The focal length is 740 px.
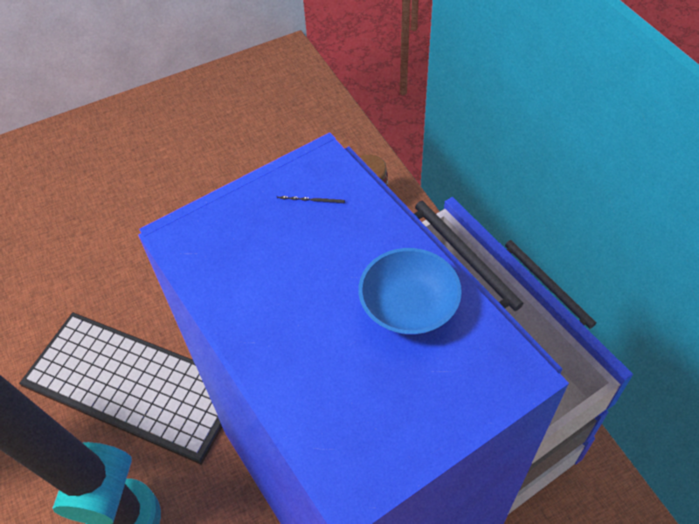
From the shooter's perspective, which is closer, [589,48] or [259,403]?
[259,403]

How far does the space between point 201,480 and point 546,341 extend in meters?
0.486

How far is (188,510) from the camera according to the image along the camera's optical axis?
96.1 centimetres

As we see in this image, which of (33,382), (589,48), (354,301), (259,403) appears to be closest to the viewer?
(259,403)

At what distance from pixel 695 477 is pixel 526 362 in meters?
1.107

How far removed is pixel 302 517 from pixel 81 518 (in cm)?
33.3

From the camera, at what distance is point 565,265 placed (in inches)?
62.66

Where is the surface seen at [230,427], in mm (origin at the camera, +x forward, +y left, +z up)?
(868, 140, -194)

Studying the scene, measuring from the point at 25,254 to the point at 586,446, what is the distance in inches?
35.69

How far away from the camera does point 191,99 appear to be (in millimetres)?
1413

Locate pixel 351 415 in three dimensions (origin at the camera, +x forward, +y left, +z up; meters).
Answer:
(0.546, -0.002, -0.113)

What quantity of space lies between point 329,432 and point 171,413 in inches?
21.35

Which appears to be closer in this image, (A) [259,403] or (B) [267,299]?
(A) [259,403]

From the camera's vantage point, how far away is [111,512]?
2.685 ft

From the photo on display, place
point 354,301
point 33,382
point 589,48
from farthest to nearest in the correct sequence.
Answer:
point 589,48 > point 33,382 > point 354,301

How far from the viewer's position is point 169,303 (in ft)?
2.383

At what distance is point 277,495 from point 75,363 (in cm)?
45.7

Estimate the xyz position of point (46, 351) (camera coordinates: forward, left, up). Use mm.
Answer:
(1089, 445, -132)

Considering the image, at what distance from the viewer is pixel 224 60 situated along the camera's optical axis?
1.476 metres

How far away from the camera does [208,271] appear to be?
0.626 metres

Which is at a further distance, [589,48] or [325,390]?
[589,48]

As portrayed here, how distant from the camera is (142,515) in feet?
3.032

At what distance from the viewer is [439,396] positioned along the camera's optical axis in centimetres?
55.2
